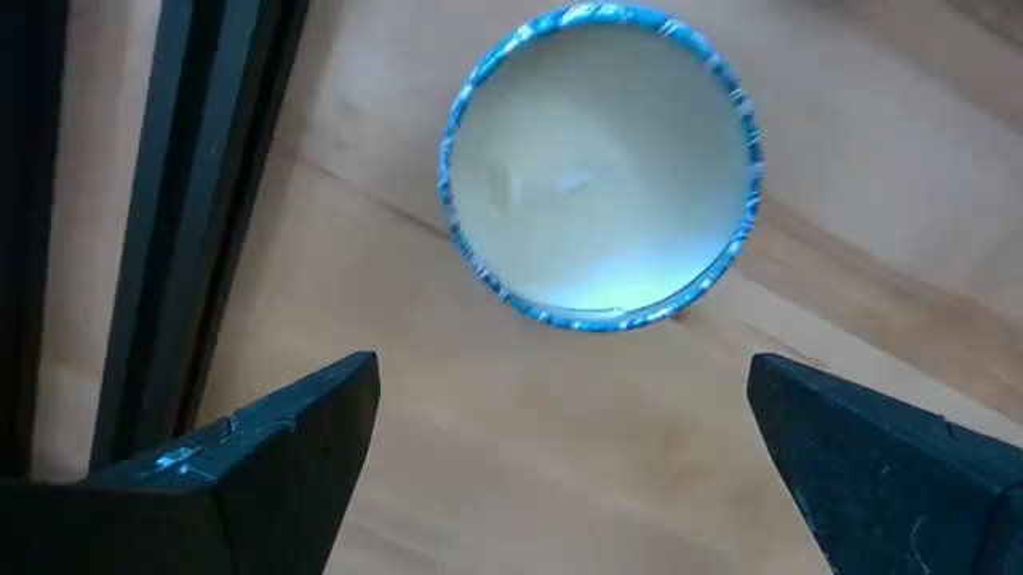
From the lens, the round blue-patterned candle tin is about 95 mm away.
The width of the round blue-patterned candle tin is 59 mm.
